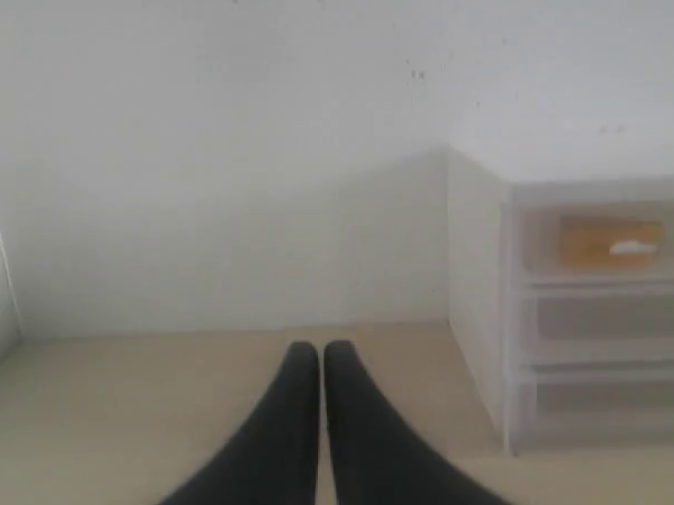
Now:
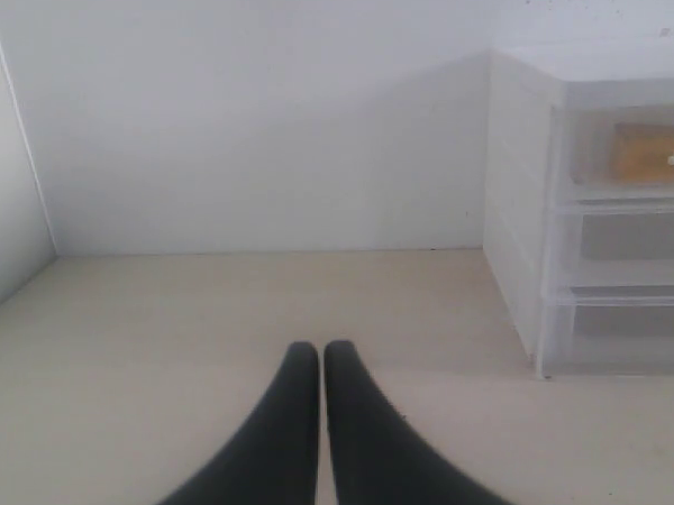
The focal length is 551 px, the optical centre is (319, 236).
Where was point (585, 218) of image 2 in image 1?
[539, 300]
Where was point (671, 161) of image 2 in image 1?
[613, 250]
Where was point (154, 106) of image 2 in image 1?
[129, 190]
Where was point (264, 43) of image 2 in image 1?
[236, 132]
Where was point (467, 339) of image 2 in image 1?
[437, 417]
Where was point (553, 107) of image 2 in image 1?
[504, 201]
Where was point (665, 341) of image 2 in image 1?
[621, 416]
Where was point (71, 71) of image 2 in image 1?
[47, 158]
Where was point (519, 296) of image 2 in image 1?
[484, 373]
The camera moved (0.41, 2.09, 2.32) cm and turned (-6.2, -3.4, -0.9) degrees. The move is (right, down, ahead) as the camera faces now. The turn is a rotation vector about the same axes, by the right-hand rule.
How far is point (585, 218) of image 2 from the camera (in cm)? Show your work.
Same point in image 1: (539, 300)
Lens distortion: small
With the camera's turn undone = (539, 300) rotated by (6.2, 3.4, 0.9) degrees = (576, 245)
Shift in y = 245 - 218 = 27 px
Pixels from centre = 245 - 236 = 9 px
Depth = (focal length × move down - pixels from centre × move ahead) / shift = (551 × 2.09 - 9 × 2.32) / 27 = (1151.59 - 20.88) / 27 = 1130.71 / 27 = 41.9 cm
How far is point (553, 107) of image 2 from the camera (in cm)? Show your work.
Same point in image 1: (504, 201)
Lens distortion: small
With the camera's turn undone = (504, 201) rotated by (6.2, 3.4, 0.9) degrees = (545, 142)
Shift in y = 142 - 107 = 35 px
Pixels from centre = 142 - 236 = -94 px
Depth = (focal length × move down - pixels from centre × move ahead) / shift = (551 × 2.09 - (-94) × 2.32) / 35 = (1151.59 - (-218.08)) / 35 = 1369.67 / 35 = 39.1 cm
